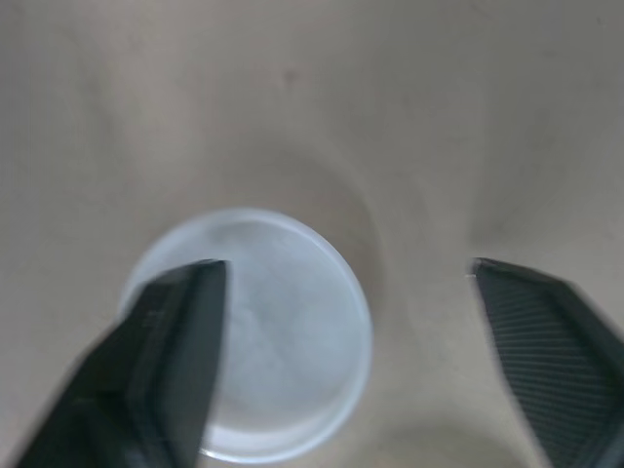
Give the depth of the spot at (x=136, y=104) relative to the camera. 10.5 centimetres.
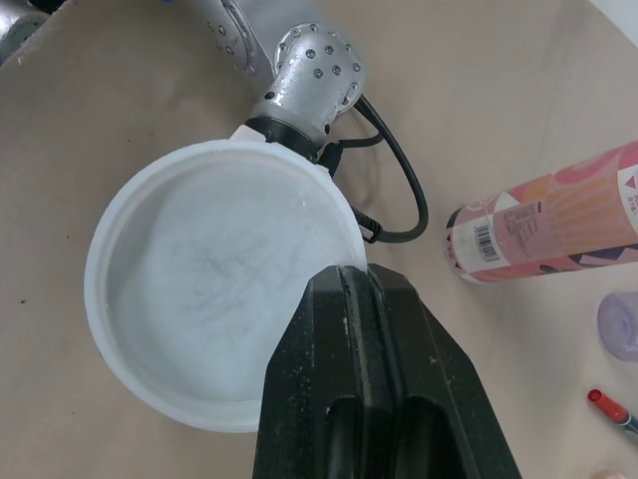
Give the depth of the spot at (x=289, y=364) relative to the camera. 6.3 centimetres.
